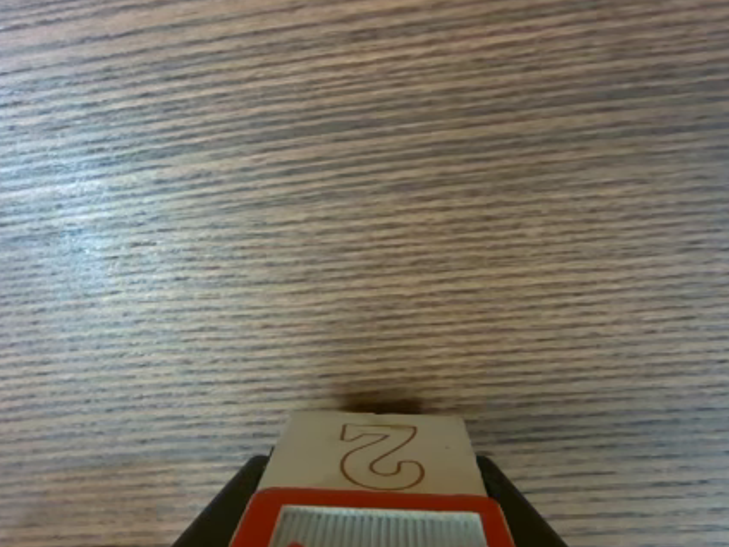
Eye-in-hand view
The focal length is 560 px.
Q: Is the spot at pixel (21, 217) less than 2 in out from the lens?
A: No
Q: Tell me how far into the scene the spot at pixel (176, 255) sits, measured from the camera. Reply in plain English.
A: Close to 4.4 in.
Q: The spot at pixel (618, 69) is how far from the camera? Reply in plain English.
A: Approximately 3.8 in.
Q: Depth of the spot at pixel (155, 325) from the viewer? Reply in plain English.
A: 4.5 in or so.
